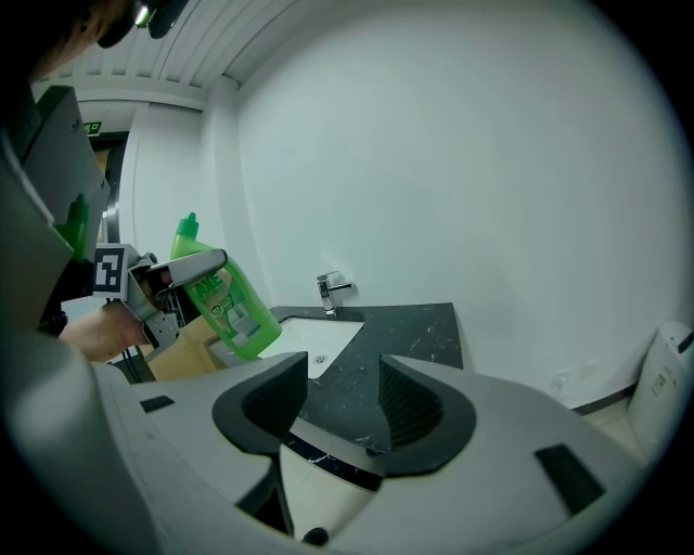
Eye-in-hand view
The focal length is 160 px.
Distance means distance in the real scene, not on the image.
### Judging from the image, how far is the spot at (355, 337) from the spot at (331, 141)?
About 82.1 cm.

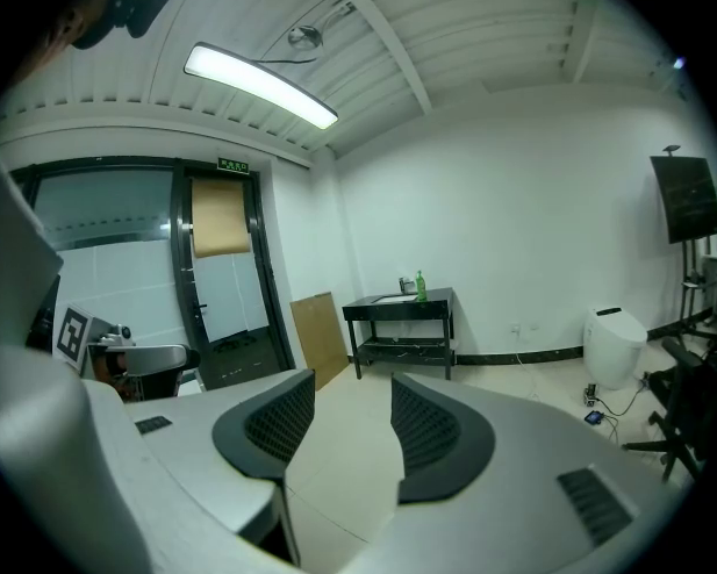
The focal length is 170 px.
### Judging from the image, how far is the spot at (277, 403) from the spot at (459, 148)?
About 229.4 cm.

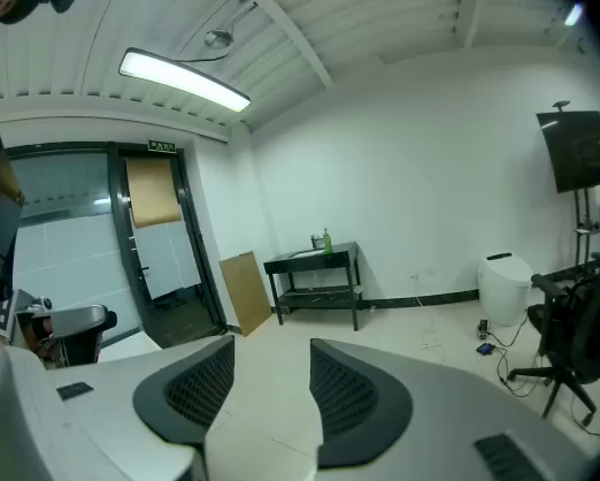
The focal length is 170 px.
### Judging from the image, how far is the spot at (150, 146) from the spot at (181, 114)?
About 68.7 cm.

